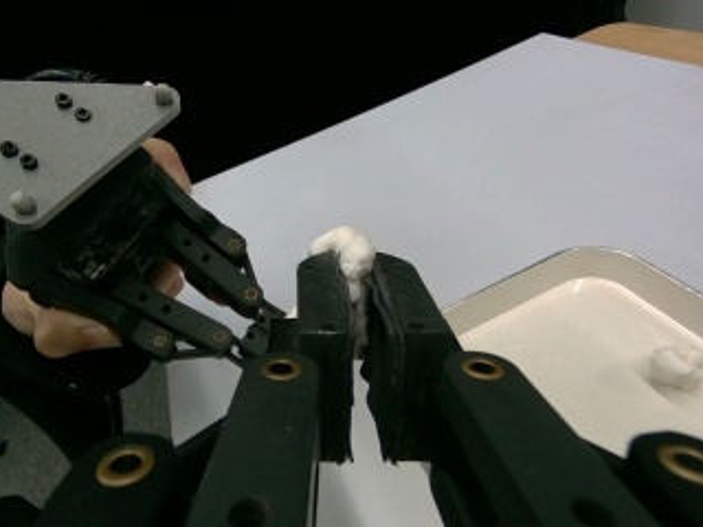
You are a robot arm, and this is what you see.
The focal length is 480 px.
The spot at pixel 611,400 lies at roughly 228 millimeters from the camera.
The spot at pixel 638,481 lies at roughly 55 millimeters from the camera.
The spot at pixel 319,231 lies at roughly 394 millimeters from the camera.
